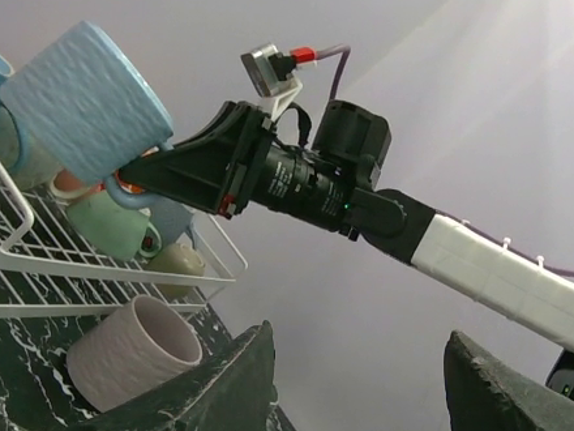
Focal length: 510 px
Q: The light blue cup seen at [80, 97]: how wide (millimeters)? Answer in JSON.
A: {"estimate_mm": 87}
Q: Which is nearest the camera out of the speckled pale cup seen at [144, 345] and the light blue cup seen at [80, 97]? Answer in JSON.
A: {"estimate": "light blue cup"}
